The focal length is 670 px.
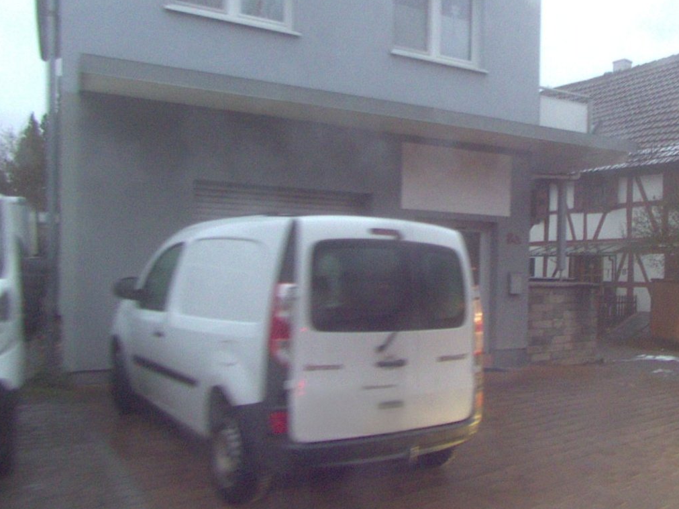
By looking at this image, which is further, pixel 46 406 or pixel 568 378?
pixel 568 378

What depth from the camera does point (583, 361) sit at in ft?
36.3

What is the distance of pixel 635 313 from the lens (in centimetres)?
1824

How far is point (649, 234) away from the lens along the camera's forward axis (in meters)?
18.2

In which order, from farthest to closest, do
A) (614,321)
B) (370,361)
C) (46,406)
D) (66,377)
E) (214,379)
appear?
(614,321) → (66,377) → (46,406) → (214,379) → (370,361)

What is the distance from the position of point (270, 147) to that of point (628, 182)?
13.8 meters

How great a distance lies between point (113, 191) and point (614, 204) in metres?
15.6

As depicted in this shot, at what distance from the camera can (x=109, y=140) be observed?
7.91 metres

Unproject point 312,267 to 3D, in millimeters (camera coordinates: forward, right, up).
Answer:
(3912, -149, -79)

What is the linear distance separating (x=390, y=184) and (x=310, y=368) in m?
5.72

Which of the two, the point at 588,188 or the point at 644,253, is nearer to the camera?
the point at 644,253

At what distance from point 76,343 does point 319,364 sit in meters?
4.73

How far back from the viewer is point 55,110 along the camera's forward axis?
7970 millimetres

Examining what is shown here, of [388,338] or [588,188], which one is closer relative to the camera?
[388,338]

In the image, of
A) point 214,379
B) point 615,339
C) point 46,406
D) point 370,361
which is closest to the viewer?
point 370,361

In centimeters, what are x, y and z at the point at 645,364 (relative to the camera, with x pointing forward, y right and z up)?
(1106, 535, -184)

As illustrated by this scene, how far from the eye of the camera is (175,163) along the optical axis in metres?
8.18

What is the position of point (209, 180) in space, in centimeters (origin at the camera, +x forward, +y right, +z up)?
(853, -158, 88)

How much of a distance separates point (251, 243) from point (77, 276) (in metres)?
4.15

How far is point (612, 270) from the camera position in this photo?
1929 centimetres

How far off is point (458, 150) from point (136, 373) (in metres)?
5.61

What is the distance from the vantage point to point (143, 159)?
8.05 meters

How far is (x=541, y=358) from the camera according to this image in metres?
10.5
